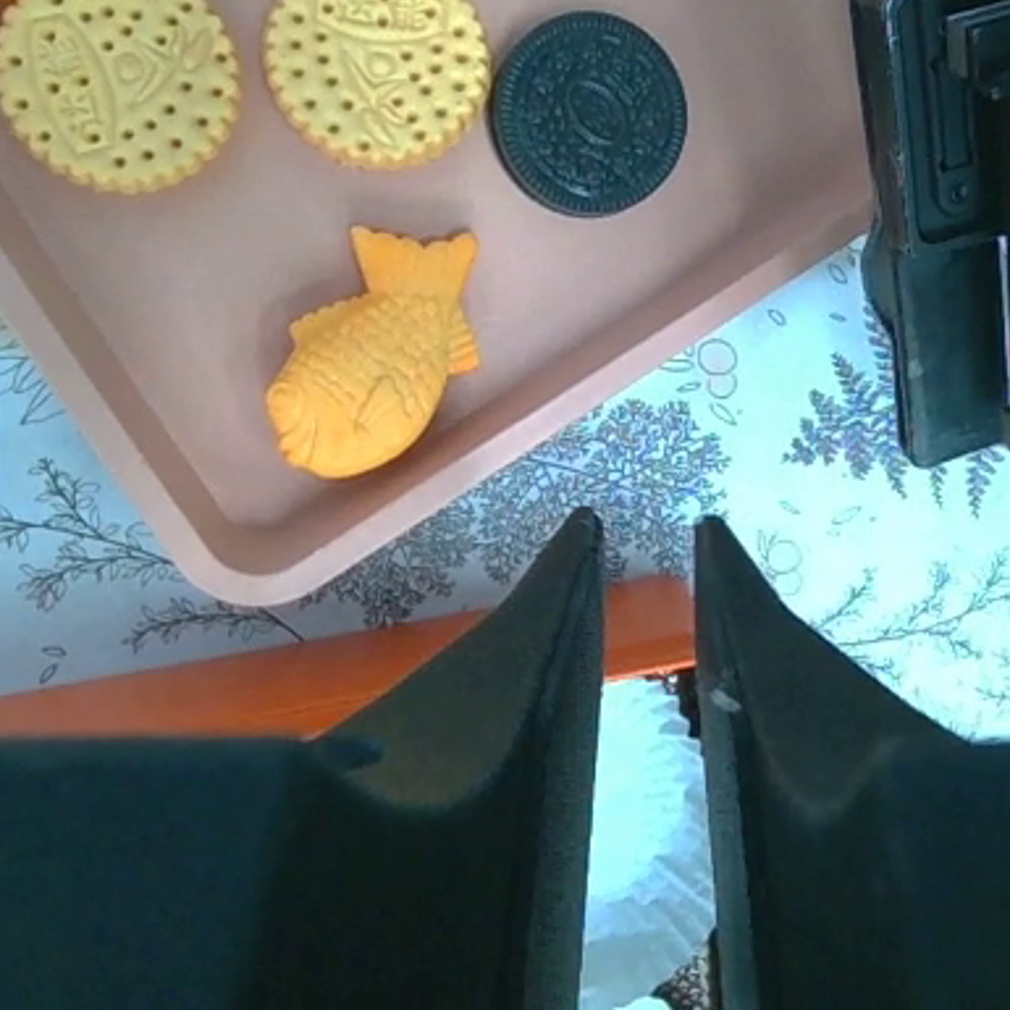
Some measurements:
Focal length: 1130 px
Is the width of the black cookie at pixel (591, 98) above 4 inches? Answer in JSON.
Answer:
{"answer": false}
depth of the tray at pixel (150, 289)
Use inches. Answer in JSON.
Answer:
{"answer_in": 9.7}
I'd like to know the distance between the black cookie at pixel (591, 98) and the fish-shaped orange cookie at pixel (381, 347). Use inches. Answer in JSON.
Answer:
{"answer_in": 2.9}
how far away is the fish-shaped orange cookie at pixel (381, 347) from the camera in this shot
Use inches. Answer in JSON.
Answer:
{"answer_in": 9.6}
